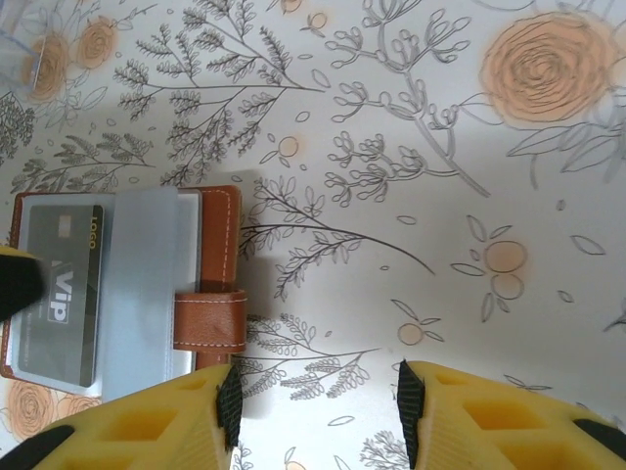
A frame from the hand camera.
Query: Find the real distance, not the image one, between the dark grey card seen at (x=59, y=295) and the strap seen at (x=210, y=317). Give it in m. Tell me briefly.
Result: Estimated: 0.10m.
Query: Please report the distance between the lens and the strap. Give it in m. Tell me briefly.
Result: 0.14m or so.
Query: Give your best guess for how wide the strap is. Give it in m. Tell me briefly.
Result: 0.03m, roughly.
